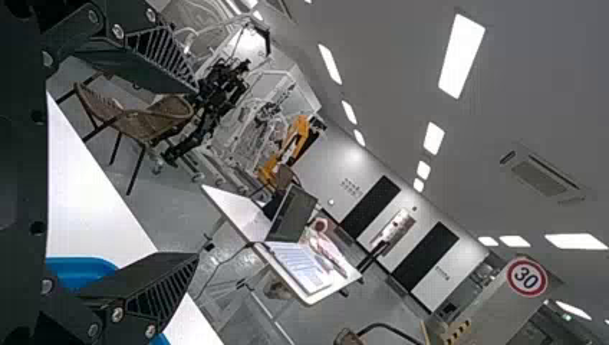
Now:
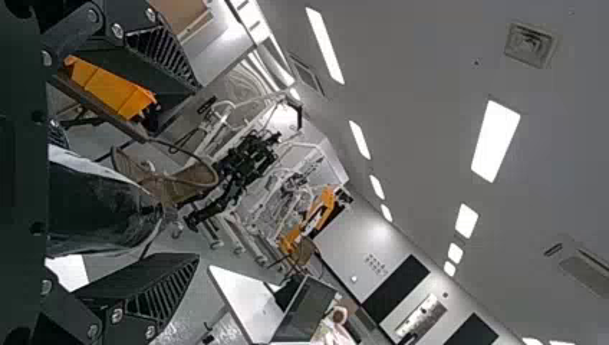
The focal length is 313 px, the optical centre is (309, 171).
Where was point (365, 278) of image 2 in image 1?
[342, 200]
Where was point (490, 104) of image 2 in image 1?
[458, 17]
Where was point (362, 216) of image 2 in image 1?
[336, 142]
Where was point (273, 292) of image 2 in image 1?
[261, 207]
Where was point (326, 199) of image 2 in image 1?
[300, 127]
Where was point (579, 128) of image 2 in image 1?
[537, 39]
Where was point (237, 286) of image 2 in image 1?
[229, 201]
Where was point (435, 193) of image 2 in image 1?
[405, 114]
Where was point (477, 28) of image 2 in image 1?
out of view
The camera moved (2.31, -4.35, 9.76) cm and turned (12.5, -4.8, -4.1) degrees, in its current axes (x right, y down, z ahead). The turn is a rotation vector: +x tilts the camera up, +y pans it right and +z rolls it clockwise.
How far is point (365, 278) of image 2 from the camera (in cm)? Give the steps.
Same point in image 1: (342, 200)
Lens distortion: small
With the camera's turn undone = (342, 200) rotated by (-12.5, 4.8, 4.1) degrees = (366, 276)
Disparity in y = 276 - 278 = -2 px, too small to triangulate
Depth by eye ≈ 759.9 cm
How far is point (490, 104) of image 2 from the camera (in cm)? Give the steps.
Same point in image 1: (458, 17)
Lens distortion: small
With the camera's turn undone = (458, 17) rotated by (-12.5, 4.8, 4.1) degrees = (487, 101)
Disparity in x = 487 - 490 = -3 px, too small to triangulate
Depth by eye ≈ 248.4 cm
